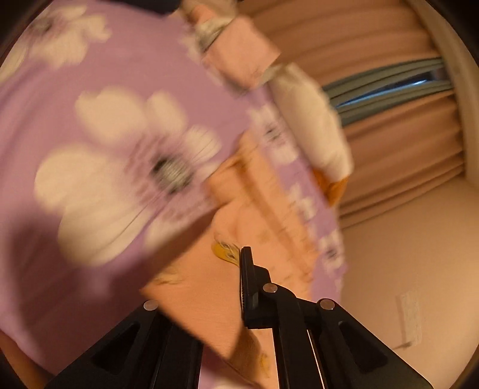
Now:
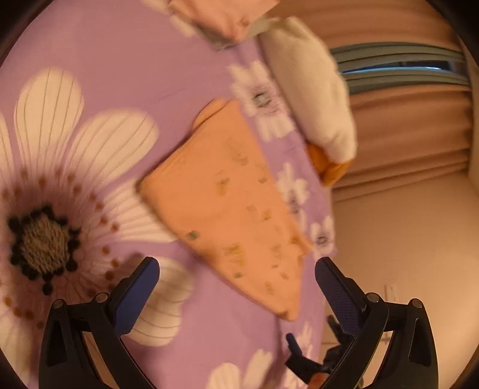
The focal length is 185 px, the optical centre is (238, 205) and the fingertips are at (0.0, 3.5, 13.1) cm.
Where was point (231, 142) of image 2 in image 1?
[251, 172]
